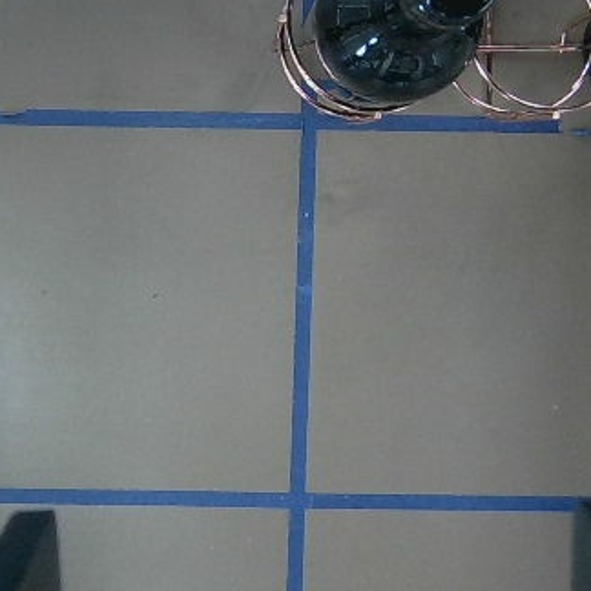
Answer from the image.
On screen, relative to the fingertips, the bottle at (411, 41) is higher.
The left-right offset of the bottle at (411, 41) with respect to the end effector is 0.05 metres right.
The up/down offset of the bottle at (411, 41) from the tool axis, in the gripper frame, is 0.11 metres up.
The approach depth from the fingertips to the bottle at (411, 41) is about 0.18 metres.
